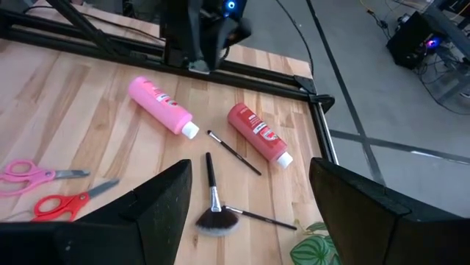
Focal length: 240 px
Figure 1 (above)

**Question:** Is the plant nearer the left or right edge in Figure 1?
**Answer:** Right.

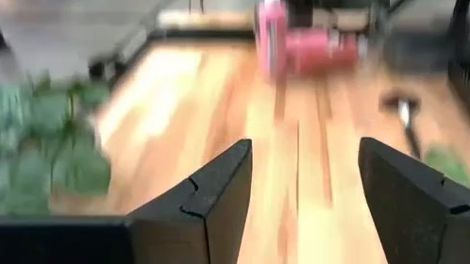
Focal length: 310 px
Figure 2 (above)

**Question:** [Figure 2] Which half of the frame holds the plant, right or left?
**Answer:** Left.

